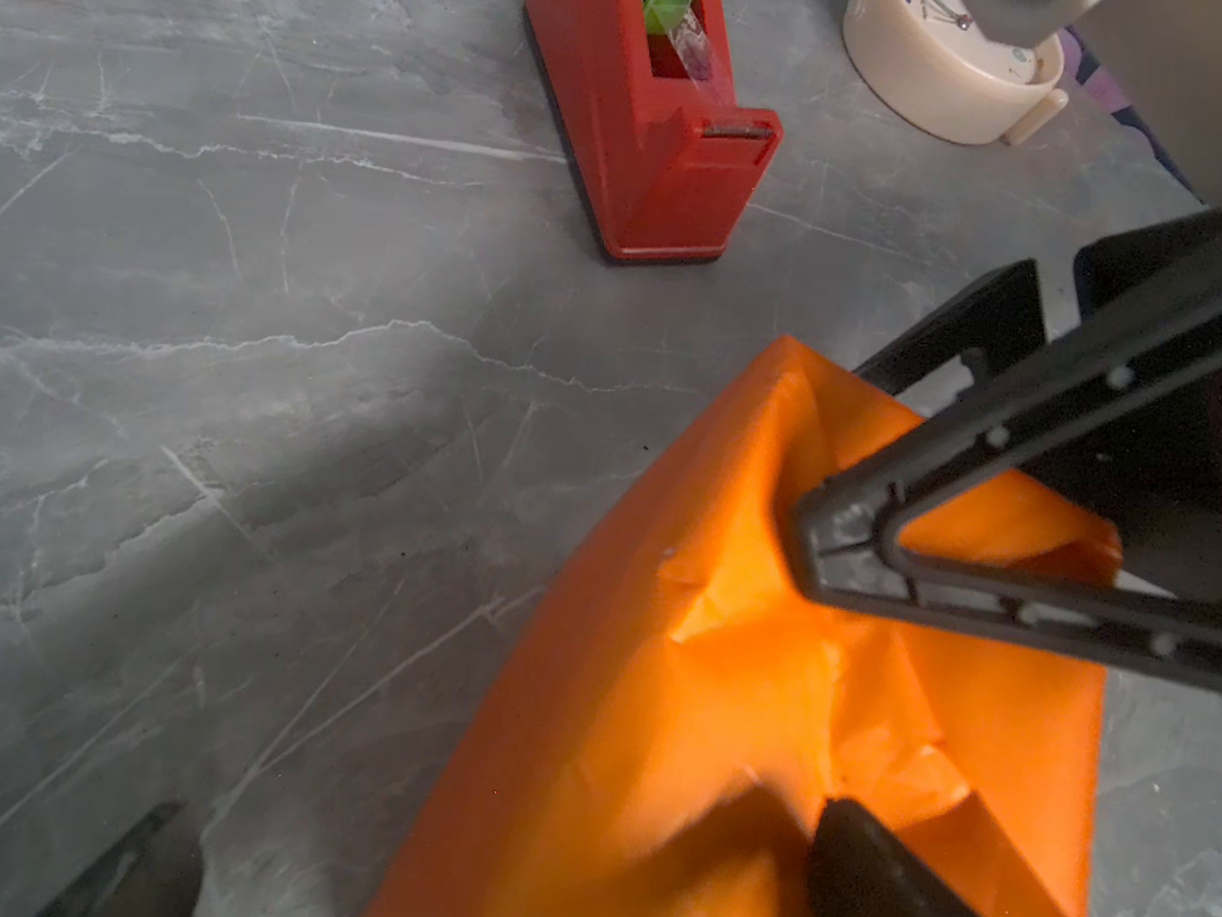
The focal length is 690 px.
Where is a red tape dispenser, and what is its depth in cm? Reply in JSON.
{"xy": [622, 3], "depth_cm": 27.5}
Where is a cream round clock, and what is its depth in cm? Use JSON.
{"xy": [971, 89], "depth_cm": 38.6}
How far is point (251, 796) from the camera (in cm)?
19.2
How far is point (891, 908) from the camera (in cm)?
8.1
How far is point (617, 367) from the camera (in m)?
0.283
